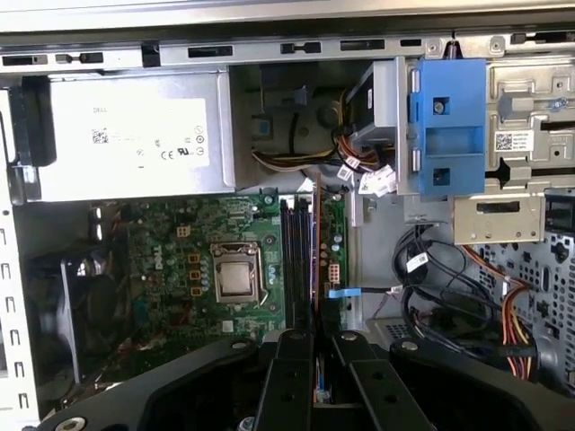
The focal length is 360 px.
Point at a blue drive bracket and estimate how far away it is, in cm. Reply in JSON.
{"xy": [447, 107], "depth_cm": 21.8}
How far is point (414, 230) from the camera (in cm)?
37.5
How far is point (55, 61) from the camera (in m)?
0.215
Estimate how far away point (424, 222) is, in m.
0.337
